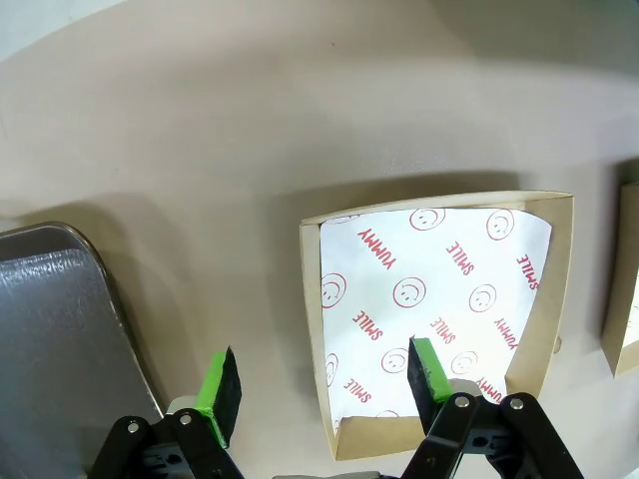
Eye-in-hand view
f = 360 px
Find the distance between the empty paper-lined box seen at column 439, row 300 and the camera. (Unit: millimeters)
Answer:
The depth of the empty paper-lined box seen at column 439, row 300 is 188mm.
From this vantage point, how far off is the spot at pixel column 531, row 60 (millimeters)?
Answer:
Seen from the camera, the spot at pixel column 531, row 60 lies at a depth of 153mm.
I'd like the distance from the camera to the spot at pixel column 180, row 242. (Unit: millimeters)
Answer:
The depth of the spot at pixel column 180, row 242 is 174mm.
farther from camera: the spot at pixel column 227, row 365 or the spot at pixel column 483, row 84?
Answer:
Of the spot at pixel column 227, row 365 and the spot at pixel column 483, row 84, the one sitting further away is the spot at pixel column 483, row 84.
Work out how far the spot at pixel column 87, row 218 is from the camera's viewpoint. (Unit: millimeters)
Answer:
In this image, the depth of the spot at pixel column 87, row 218 is roughly 167mm.
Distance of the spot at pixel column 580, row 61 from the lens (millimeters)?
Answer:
Relative to the camera, the spot at pixel column 580, row 61 sits at a depth of 152mm.
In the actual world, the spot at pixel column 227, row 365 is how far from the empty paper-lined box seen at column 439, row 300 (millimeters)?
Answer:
Measured in 3D, the distance from the spot at pixel column 227, row 365 to the empty paper-lined box seen at column 439, row 300 is 119mm.
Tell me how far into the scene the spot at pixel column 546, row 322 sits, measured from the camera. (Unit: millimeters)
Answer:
Measured from the camera, the spot at pixel column 546, row 322 is 176mm away.
